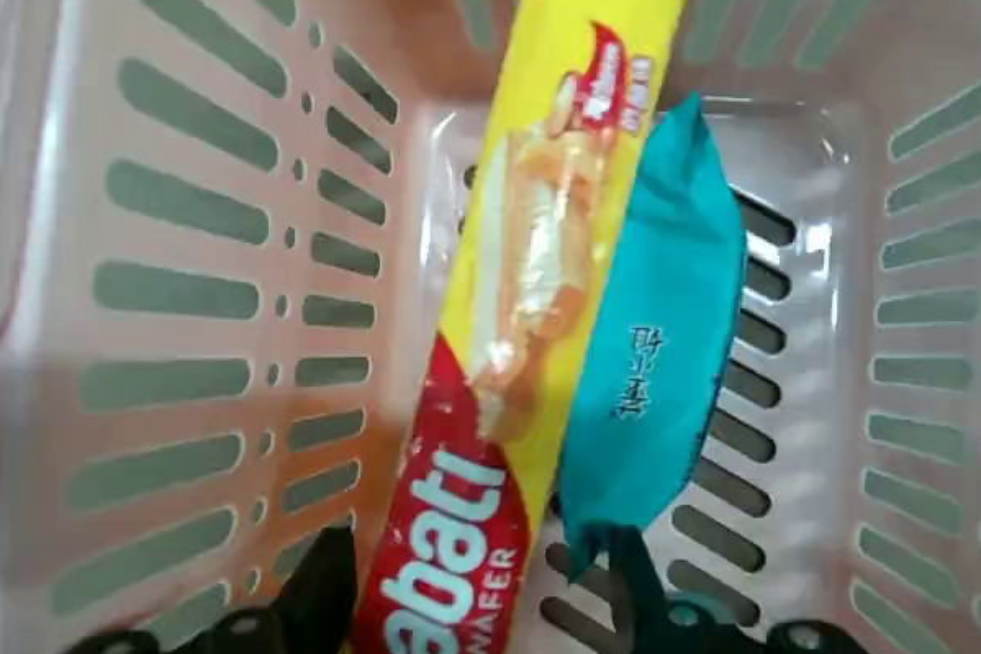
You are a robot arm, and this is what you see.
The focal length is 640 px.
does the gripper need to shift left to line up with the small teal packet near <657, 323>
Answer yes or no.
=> No.
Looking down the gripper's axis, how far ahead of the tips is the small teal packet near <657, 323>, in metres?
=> 0.017 metres.
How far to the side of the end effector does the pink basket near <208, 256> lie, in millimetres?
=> Left 51 millimetres.
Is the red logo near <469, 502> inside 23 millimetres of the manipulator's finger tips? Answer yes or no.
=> No.
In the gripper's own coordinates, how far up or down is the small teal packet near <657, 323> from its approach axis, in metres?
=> Up 0.053 metres.
